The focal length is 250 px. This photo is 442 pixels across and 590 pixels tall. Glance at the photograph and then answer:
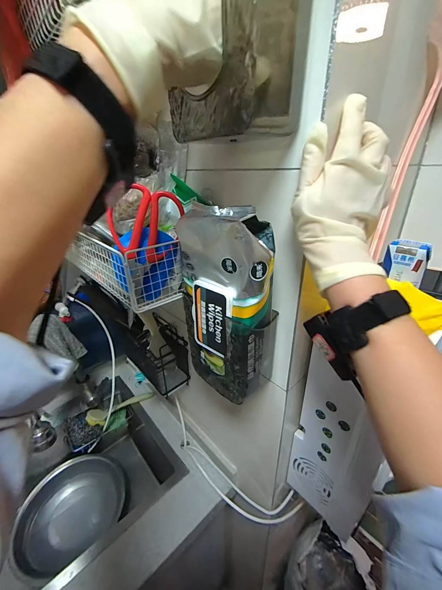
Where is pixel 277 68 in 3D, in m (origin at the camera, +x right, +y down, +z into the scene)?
(0.054, -0.214, 0.234)

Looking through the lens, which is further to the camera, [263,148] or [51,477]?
[51,477]

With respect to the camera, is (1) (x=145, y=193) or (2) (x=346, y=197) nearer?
(2) (x=346, y=197)

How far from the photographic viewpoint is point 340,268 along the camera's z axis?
0.699 feet

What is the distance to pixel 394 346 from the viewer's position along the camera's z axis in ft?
0.598

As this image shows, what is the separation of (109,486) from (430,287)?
1127mm

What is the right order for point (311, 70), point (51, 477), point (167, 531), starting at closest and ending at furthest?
1. point (311, 70)
2. point (167, 531)
3. point (51, 477)

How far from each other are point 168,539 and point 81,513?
483 millimetres

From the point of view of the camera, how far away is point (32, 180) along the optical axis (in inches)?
5.29

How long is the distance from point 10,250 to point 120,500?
89.3 centimetres

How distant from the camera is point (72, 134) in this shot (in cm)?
14.4

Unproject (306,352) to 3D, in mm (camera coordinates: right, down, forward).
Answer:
(130, 88, 382)

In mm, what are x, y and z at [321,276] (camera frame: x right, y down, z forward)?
(89, -17, 222)

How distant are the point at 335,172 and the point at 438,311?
9.74 inches

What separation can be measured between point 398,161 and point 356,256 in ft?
0.948

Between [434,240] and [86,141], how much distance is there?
1.988 feet

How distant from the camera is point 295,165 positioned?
25.1 cm

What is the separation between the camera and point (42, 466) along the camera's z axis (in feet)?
2.614

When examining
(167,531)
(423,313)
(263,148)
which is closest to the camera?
(263,148)

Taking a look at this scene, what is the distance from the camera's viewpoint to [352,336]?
0.202 m

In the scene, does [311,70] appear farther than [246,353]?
No

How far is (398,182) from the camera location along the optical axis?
0.389m

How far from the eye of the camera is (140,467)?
0.950 m
